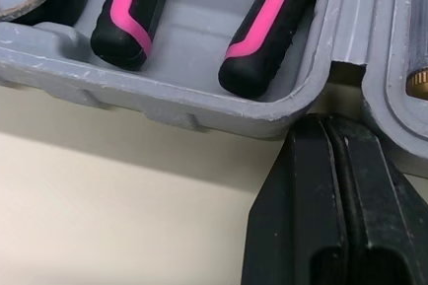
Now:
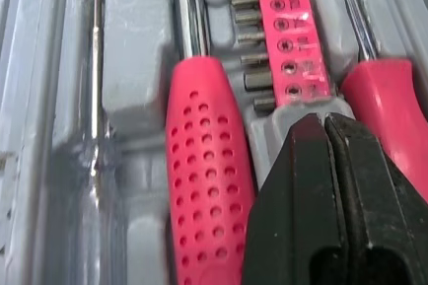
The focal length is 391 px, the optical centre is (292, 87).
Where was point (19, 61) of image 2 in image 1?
out of view
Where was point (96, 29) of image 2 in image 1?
out of view
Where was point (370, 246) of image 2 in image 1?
on the gripper
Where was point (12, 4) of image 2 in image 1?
out of view
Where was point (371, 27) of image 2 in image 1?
out of view
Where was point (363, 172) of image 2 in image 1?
on the gripper
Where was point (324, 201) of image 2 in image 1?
on the gripper
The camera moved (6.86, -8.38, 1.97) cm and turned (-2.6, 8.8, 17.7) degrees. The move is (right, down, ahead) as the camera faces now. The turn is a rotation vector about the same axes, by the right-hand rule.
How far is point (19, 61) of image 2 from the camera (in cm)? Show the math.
Same point in image 1: out of view, so can't triangulate
Depth ≈ 10.6 cm
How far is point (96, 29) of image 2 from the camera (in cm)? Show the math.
Same point in image 1: out of view, so can't triangulate
Depth ≈ 11.7 cm
